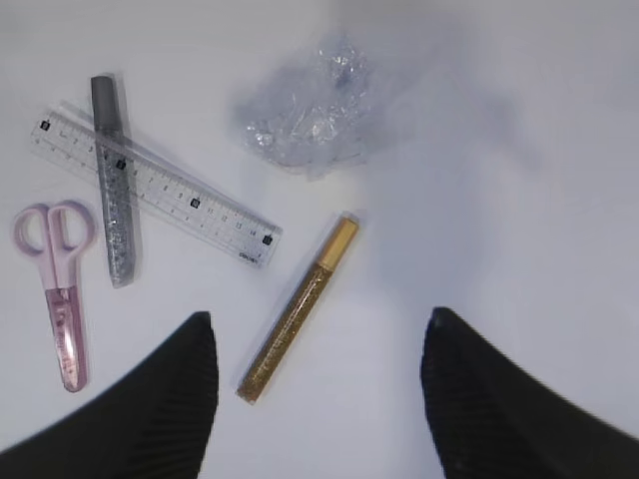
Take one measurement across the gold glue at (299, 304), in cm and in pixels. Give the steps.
Actual size: about 13.1 cm
Opposite edges: (243, 398), (352, 217)
Size in the image = sqrt((352 - 243)^2 + (398 - 217)^2) = 211 px
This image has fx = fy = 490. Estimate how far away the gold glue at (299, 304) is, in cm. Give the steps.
Distance from the camera = focal length * actual size / size in the image = 490 * 13.1 / 211 = 30.4 cm
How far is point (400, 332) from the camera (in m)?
0.30
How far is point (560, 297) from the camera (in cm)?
29.2
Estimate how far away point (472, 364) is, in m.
0.09
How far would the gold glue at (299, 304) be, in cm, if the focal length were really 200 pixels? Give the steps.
Distance from the camera = focal length * actual size / size in the image = 200 * 13.1 / 211 = 12.4 cm
